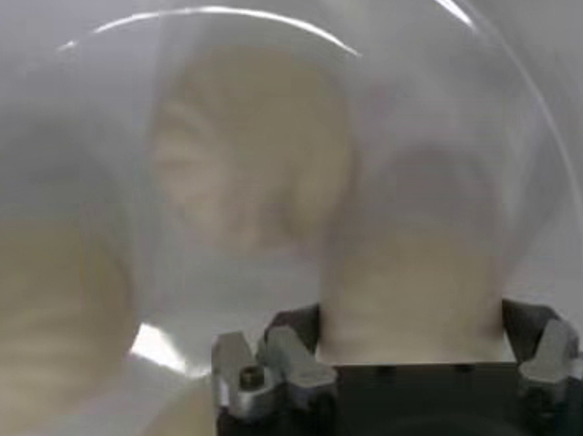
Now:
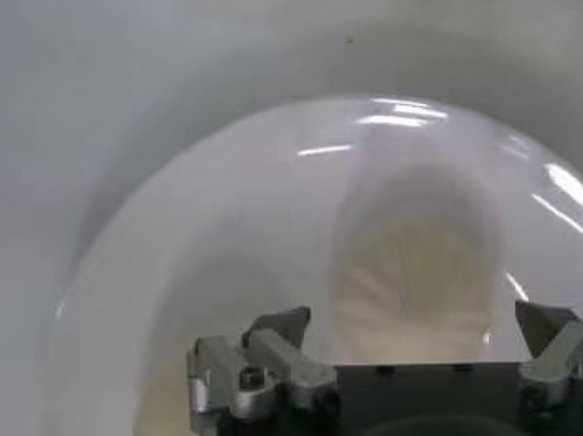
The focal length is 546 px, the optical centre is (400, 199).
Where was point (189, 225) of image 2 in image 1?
out of view
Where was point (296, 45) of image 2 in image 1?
out of view
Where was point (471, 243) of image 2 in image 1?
[334, 84]
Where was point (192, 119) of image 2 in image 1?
out of view
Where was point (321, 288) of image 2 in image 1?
[146, 149]
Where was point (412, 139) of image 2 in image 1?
out of view
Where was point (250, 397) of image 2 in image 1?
on the gripper
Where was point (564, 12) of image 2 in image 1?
out of view
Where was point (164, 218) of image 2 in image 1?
out of view
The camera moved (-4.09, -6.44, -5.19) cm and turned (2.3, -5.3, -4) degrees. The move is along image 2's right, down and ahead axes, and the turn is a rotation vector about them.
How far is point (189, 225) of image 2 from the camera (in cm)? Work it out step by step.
Same point in image 1: out of view, so can't triangulate
Depth ≈ 27.0 cm
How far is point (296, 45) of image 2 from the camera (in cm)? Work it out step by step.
Same point in image 1: out of view, so can't triangulate
Depth ≈ 30.0 cm
